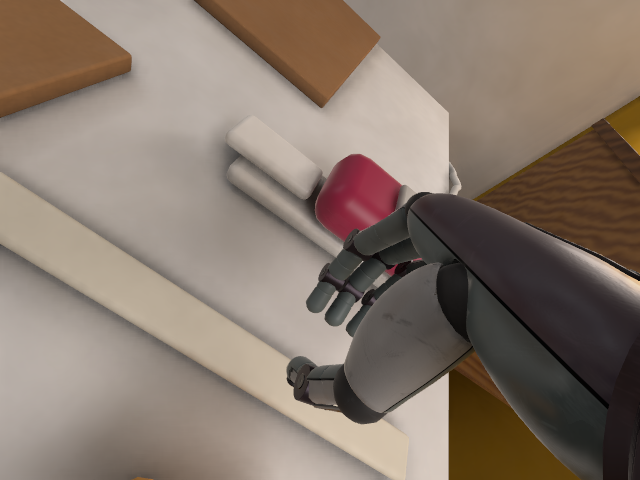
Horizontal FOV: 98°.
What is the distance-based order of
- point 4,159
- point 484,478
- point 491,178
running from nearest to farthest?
point 4,159
point 484,478
point 491,178

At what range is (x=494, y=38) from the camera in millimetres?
1488

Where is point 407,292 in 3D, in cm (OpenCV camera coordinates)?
(2.6, 1.6, 8.3)

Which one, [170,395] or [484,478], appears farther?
[484,478]

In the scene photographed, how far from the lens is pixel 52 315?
216 millimetres

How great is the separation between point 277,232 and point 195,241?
0.10 meters

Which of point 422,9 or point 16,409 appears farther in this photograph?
point 422,9

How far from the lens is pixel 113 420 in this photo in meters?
0.21

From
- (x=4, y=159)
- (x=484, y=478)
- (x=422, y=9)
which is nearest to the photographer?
(x=4, y=159)

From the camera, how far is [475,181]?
2046mm

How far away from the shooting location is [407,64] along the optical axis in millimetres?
1687

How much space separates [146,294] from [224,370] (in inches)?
3.71

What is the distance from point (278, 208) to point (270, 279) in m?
0.09

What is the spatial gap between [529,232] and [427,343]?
40mm

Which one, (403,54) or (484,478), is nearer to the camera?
(484,478)

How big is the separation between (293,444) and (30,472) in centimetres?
18.6

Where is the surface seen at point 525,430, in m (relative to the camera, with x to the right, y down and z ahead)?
(0.752, 0.697, 1.020)

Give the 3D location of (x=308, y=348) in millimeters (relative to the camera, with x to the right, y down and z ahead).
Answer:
(-13, 123, 317)

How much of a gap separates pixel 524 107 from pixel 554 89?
0.15 meters

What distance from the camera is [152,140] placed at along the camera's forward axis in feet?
1.10

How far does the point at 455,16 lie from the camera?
4.846 ft

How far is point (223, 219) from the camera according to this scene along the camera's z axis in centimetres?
33.7

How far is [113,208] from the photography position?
27.6 cm
